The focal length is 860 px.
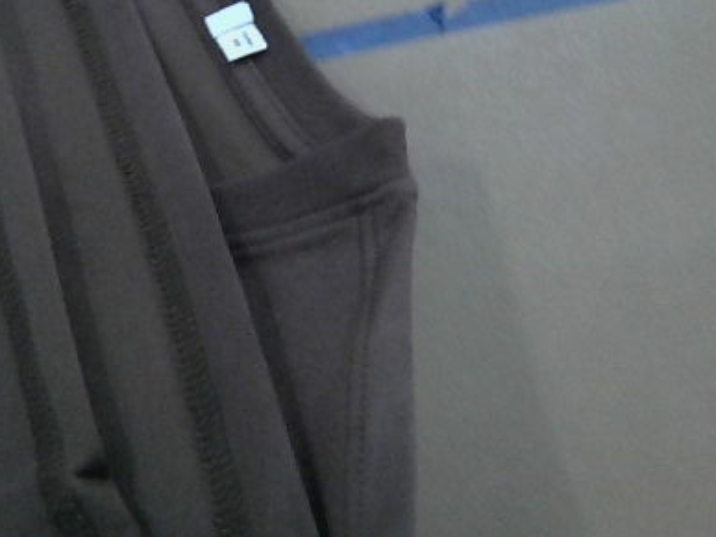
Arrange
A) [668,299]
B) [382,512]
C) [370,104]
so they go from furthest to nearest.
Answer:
1. [370,104]
2. [668,299]
3. [382,512]

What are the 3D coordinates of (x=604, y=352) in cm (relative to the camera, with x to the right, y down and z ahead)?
(6.0, 2.0, 21.5)

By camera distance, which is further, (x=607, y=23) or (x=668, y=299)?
(x=607, y=23)

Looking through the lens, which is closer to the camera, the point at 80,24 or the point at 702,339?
the point at 702,339

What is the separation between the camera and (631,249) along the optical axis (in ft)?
0.733

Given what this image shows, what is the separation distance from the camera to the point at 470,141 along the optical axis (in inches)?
9.25

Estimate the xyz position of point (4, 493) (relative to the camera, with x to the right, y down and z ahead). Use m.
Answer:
(-0.088, 0.056, 0.210)

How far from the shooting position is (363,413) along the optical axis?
0.669 feet

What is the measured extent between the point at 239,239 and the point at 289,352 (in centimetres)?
3.3

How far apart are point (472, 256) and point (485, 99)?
0.153ft

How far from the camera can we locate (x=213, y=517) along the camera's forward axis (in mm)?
197

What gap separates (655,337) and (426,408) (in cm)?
5.8

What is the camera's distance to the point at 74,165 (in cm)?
23.3

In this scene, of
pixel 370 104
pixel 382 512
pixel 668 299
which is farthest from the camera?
pixel 370 104

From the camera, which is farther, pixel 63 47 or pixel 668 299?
pixel 63 47

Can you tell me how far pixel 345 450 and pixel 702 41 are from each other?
0.488ft

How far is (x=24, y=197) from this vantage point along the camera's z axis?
0.232 m

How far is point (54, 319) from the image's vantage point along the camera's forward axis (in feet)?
0.724

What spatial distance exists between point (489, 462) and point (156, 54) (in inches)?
5.69

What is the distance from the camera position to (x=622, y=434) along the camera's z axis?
0.209m

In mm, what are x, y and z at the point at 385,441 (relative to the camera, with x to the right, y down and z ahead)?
(6, 40, 202)

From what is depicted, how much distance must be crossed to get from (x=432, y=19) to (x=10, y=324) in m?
0.146

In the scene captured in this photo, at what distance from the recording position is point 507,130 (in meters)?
0.236
